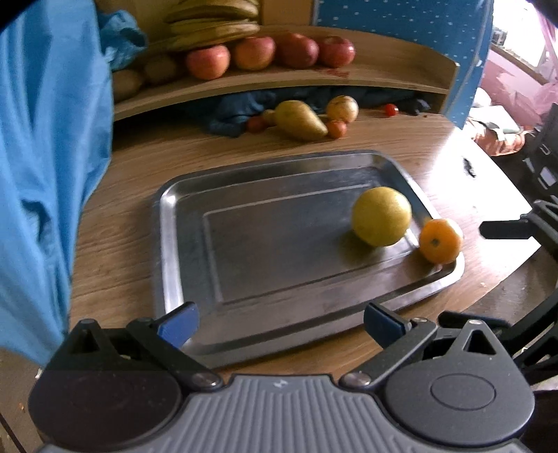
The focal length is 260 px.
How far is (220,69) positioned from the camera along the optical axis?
296 millimetres

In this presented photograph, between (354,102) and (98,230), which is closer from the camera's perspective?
(98,230)

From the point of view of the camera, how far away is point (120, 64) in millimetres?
250

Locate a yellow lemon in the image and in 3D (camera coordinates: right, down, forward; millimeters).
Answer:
(382, 216), at (88, -21, 210)

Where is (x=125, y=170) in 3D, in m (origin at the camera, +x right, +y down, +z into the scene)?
(-0.211, -0.096, 0.295)

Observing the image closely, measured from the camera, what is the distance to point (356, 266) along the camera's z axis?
0.23 meters

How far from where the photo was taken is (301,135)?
32.2 centimetres

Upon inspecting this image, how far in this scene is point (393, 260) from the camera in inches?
9.35

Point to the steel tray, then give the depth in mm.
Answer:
(181, 244), 236 mm

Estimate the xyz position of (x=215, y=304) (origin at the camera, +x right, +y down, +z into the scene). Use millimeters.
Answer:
(-54, 53, 206)

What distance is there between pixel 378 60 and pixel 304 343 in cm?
54.3

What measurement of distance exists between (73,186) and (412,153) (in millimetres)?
454

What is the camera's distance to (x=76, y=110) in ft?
0.65

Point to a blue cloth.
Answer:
(45, 174)

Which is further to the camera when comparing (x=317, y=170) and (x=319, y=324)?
(x=317, y=170)

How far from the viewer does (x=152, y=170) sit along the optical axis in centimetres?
29.6

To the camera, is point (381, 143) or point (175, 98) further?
point (381, 143)

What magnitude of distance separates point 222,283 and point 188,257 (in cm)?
4.2

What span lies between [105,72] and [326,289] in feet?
1.21

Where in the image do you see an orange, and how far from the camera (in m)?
(440, 240), 0.213 m

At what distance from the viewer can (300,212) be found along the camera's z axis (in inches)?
10.45
